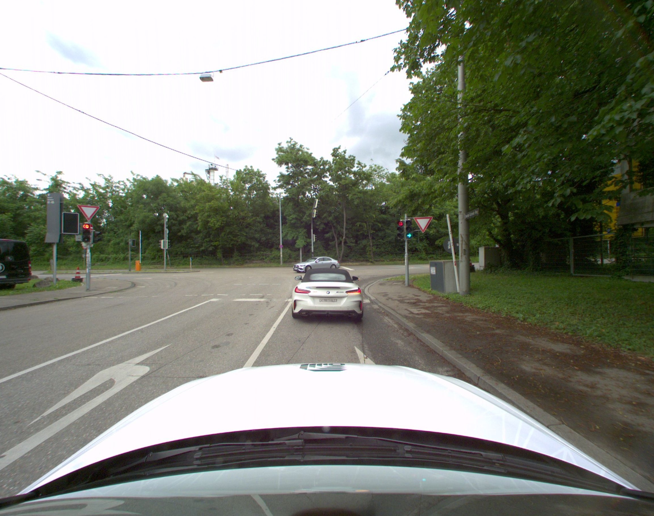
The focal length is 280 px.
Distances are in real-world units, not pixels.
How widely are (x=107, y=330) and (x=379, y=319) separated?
6.14 metres

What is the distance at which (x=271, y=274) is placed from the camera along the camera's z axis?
2419cm

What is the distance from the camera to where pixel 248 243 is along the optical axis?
3878 centimetres

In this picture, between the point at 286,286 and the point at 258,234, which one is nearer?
the point at 286,286

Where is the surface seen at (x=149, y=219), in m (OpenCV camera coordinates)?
(-23.02, -4.96, 34.96)

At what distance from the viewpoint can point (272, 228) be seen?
4333cm

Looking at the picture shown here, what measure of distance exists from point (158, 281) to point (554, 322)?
2072 cm

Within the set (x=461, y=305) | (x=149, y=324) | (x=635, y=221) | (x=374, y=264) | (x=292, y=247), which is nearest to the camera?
(x=149, y=324)

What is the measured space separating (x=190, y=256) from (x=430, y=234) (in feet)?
114

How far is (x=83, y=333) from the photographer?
562cm

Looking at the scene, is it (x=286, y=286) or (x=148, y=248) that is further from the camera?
(x=148, y=248)

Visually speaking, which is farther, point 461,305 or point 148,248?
point 148,248

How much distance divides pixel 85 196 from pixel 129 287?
37.0 m

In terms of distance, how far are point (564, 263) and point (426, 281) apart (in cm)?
1060

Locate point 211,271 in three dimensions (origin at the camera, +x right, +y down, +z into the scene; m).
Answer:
(-12.74, 1.45, 29.96)

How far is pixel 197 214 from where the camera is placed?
3927cm

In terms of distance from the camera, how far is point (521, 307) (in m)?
6.97

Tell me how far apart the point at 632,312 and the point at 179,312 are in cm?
1064

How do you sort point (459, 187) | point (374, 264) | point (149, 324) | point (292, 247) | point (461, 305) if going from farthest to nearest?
1. point (292, 247)
2. point (374, 264)
3. point (459, 187)
4. point (461, 305)
5. point (149, 324)

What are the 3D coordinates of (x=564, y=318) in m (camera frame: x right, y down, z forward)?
(4.78, 1.21, 5.75)

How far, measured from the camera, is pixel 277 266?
122 feet

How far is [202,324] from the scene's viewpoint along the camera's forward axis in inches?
255

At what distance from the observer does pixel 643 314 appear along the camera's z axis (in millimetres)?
5467
